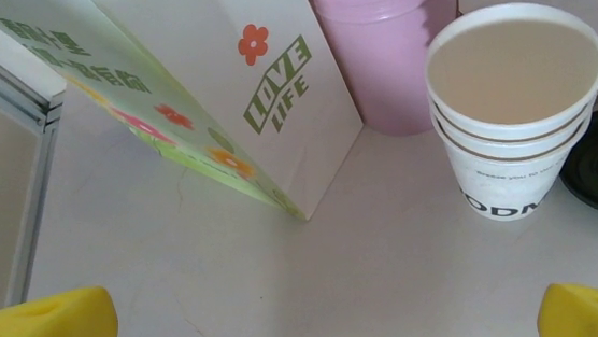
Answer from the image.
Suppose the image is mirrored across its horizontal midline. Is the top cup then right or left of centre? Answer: Right.
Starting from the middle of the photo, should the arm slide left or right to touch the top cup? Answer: Right.
